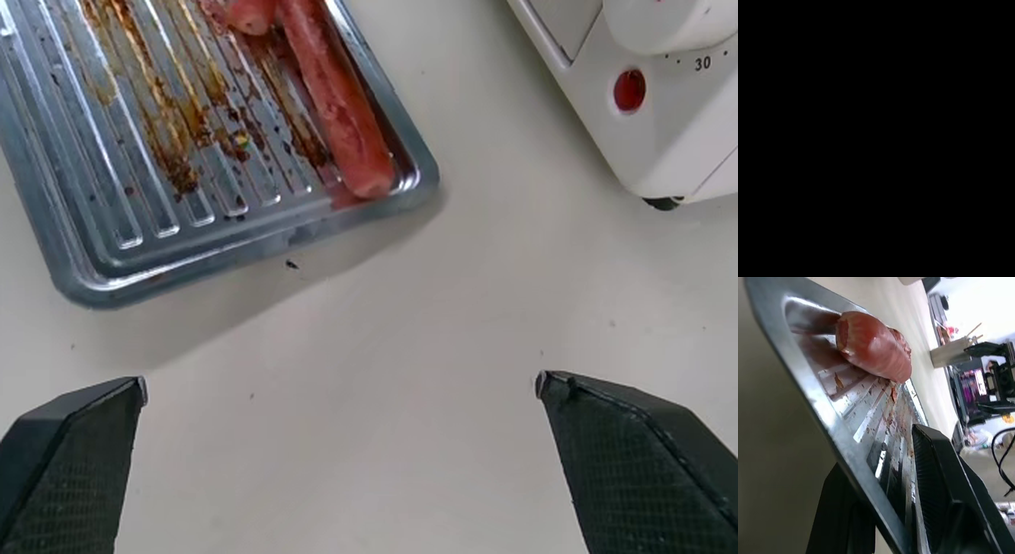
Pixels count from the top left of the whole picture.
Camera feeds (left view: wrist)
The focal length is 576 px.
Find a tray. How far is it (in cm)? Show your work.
Pixel: (141, 172)
Edge pixels: (8, 159), (364, 41)
Size in the image = √((364 − 8)² + (159 − 41)²) = 375 px
Real size ≈ 14.7 cm
Distance = focal length × real size ÷ size in the image = 576 × 14.7 ÷ 375 = 22.6 cm
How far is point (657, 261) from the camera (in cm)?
24.0
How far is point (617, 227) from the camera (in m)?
0.245
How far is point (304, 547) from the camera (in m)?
0.183
